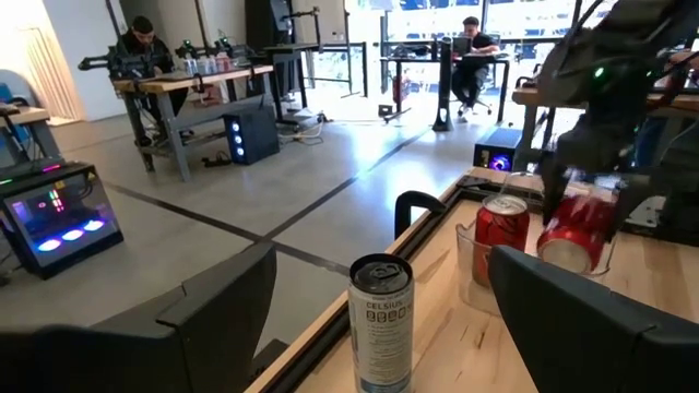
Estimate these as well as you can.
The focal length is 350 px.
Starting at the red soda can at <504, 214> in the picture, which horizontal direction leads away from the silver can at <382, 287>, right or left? right
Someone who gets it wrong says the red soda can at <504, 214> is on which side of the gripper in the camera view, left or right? left
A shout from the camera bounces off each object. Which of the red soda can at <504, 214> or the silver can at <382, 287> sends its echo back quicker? the silver can
